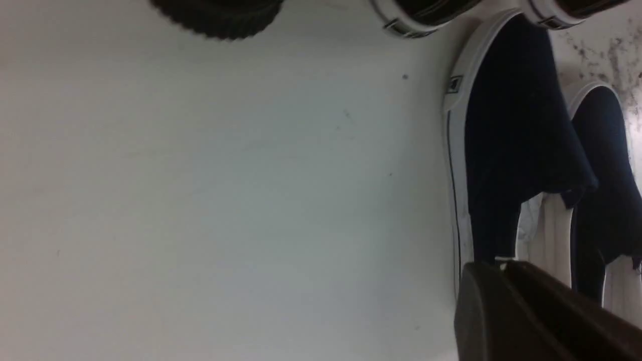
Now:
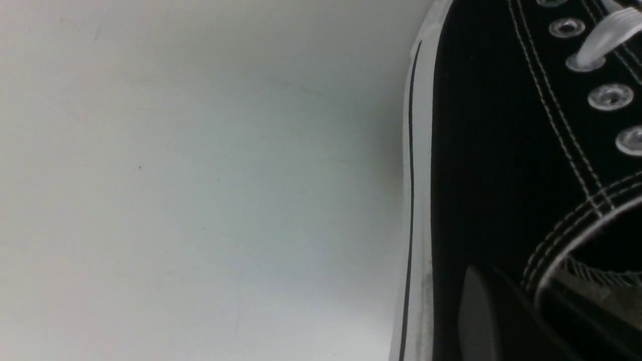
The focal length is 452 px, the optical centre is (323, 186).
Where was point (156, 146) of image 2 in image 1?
[65, 234]
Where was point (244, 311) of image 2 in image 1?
[168, 313]
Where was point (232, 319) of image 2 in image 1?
[163, 321]
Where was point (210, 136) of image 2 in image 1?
[100, 213]
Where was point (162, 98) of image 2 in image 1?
[55, 201]
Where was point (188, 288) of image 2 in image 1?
[126, 314]
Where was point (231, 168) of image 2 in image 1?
[123, 228]
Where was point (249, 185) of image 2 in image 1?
[140, 234]
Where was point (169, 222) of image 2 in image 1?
[95, 279]
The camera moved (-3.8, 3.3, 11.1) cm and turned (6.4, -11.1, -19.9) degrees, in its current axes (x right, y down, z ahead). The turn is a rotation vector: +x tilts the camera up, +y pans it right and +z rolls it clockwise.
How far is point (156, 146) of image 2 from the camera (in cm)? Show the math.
Same point in image 1: (65, 234)
Lens distortion: small
Without the rotation = (65, 234) rotated by (-6.4, 11.1, 19.9) degrees = (159, 209)
Disparity in y = 209 - 146 = 63 px
Pixels from centre = 209 - 186 = 23 px
Depth = (focal length * move down - pixels from centre * move ahead) / disparity = (452 * 3.3 - 23 * 11.1) / 63 = (1491.6 - 255.3) / 63 = 1236.3 / 63 = 19.6 cm
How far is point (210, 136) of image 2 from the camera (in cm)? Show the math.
Same point in image 1: (100, 213)
Lens distortion: small
Without the rotation = (100, 213) rotated by (-6.4, 11.1, 19.9) degrees = (194, 201)
Disparity in y = 201 - 136 = 65 px
Pixels from centre = 201 - 186 = 15 px
Depth = (focal length * move down - pixels from centre * move ahead) / disparity = (452 * 3.3 - 15 * 11.1) / 65 = (1491.6 - 166.5) / 65 = 1325.1 / 65 = 20.4 cm
